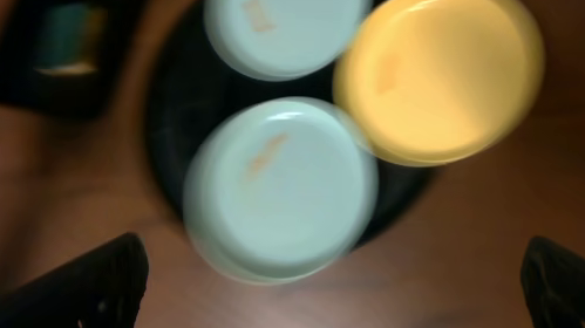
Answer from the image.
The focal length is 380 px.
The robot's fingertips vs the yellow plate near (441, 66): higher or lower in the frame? lower
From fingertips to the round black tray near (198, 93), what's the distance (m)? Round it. around 0.41 metres
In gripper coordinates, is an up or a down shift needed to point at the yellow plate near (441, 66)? down
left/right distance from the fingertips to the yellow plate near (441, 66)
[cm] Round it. right: 11 centimetres
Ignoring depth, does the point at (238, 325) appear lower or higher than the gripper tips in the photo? lower
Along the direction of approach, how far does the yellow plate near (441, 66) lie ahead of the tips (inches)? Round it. around 12 inches
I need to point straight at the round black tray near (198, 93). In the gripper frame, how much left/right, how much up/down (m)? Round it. left: 0.16 metres / down: 0.08 metres
